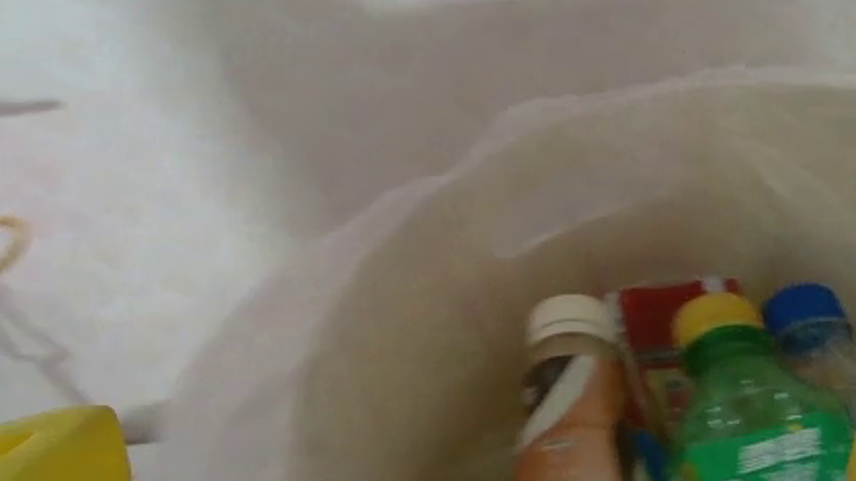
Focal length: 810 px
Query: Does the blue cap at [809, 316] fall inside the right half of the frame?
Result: yes
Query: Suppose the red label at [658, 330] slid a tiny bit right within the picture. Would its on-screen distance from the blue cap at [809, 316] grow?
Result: no
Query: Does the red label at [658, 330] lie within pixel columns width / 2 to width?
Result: yes
